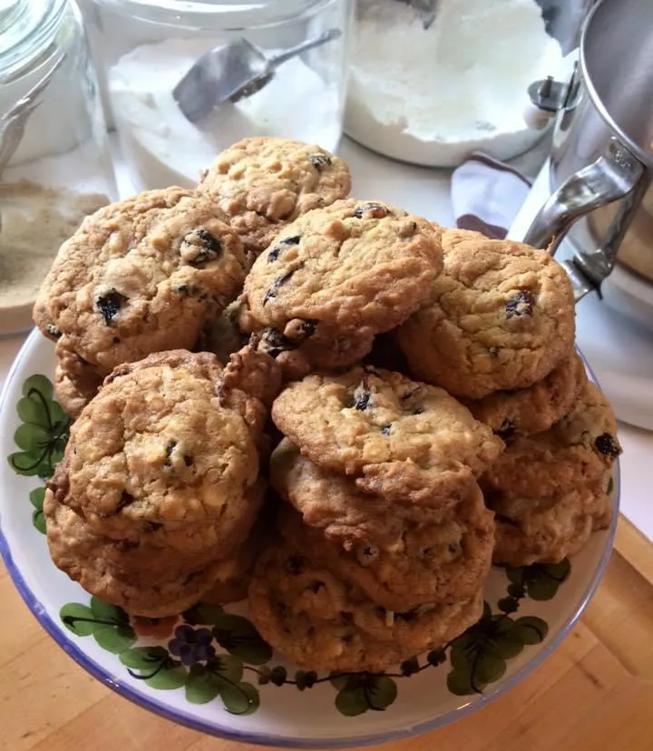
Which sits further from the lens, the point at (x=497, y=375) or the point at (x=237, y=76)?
point at (x=237, y=76)

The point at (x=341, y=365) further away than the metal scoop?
Nope

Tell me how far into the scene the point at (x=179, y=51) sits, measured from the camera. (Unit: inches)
32.4

